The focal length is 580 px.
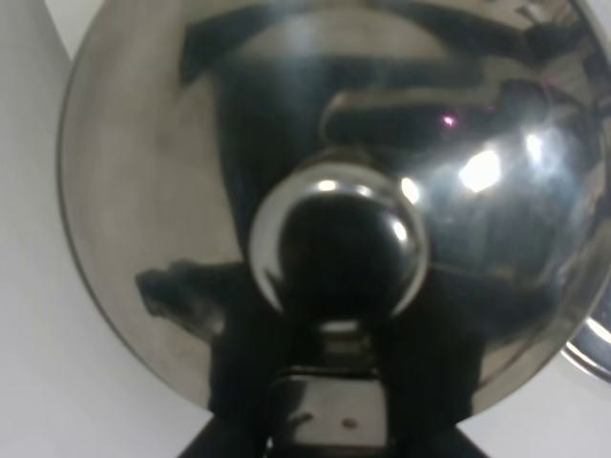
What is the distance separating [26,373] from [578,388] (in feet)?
0.791

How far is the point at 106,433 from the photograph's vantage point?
0.304m

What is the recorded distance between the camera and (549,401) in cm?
23.8

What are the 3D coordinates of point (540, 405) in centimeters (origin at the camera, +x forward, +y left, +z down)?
(24.2, -9.7, 7.4)

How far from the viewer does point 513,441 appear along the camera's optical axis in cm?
26.3

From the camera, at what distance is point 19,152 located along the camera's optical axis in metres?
0.271

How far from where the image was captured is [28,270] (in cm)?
27.6

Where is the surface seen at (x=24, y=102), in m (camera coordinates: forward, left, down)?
(0.271, 0.130, -0.058)

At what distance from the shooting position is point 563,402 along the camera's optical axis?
0.769ft

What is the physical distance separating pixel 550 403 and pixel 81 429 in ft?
0.728

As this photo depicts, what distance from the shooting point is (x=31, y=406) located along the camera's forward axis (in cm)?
27.7

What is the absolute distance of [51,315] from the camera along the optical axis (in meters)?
0.284

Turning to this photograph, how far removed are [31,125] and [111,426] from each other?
0.157 m

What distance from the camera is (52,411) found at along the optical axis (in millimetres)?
284

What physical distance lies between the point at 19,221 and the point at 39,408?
90 mm

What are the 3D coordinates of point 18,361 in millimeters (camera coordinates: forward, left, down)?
(272, 133, 62)

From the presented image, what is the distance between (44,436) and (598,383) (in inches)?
9.71

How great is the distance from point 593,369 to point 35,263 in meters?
0.245
